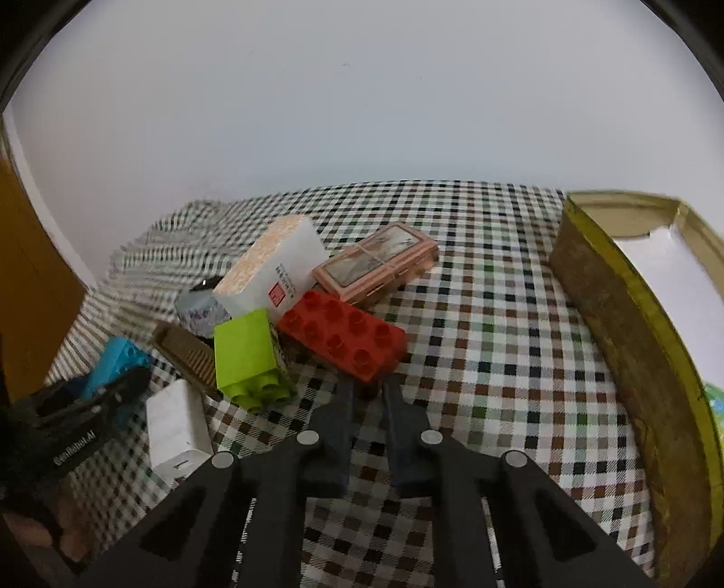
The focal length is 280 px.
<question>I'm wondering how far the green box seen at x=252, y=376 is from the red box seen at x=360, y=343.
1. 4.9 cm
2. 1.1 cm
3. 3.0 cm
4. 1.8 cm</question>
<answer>1</answer>
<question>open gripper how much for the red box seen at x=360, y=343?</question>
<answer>2.8 cm</answer>
